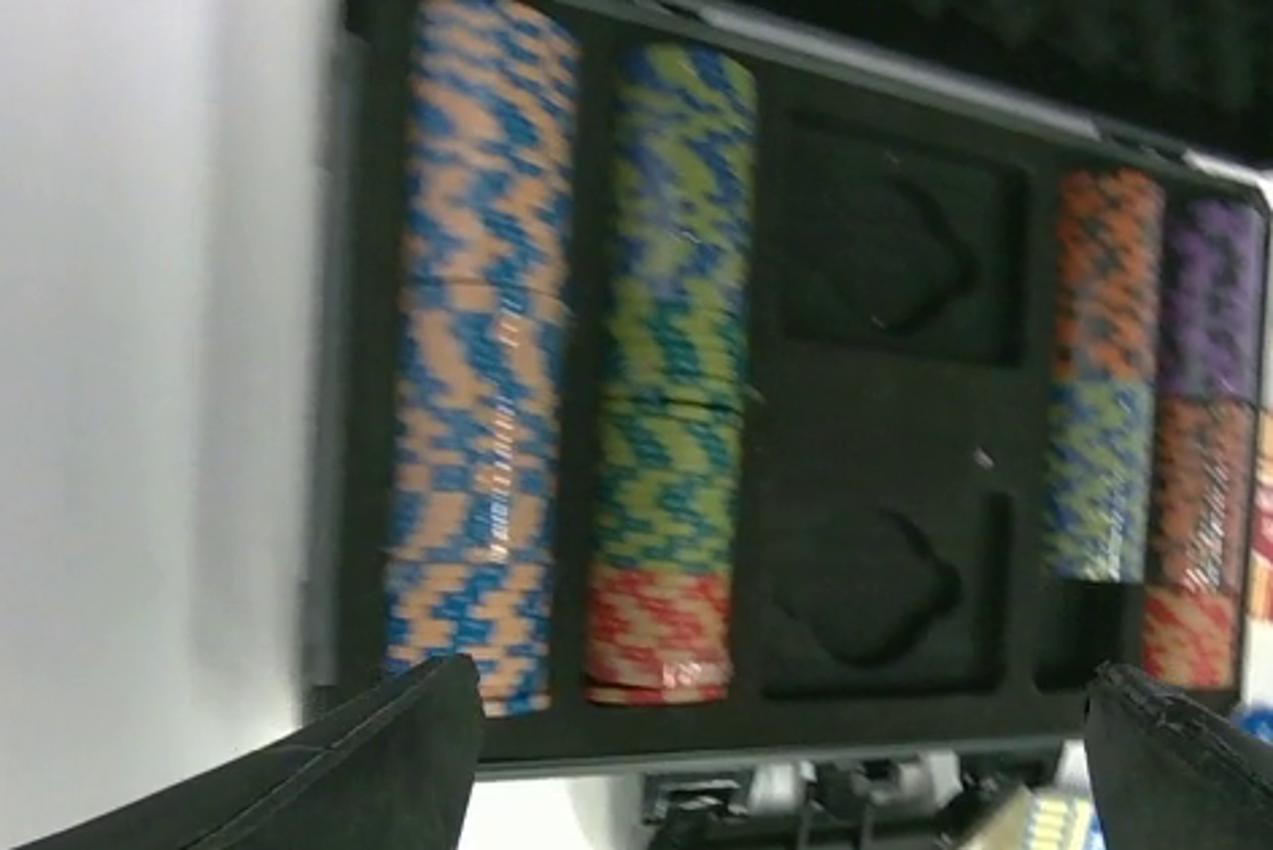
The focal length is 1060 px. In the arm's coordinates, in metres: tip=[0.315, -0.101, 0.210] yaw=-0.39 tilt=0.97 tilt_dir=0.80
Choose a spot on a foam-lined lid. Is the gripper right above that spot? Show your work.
Foam-lined lid: pixel (1255, 36)
Going straight down, the gripper lands at: (537, 635)
Offset right in the picture ~ 0.219 m
Offset up in the picture ~ 0.184 m
Picture right, in the arm's axes = (cos(yaw), sin(yaw)) = (cos(-0.39), sin(-0.39)) = (0.925, -0.380)
Picture up, in the arm's axes = (-sin(yaw), cos(yaw)) = (0.380, 0.925)
Move = offset right * picture right + offset up * picture up = 0.219 * (0.925, -0.380) + 0.184 * (0.380, 0.925) = (0.272, 0.087) m
Goal = tip + move = (0.315, -0.101) + (0.272, 0.087) = (0.587, -0.014) m
Distance to move = sqrt(0.272**2 + 0.087**2) = 0.286 m
Lined up (within 0.02 m)? 0.286 >= 0.02, so no
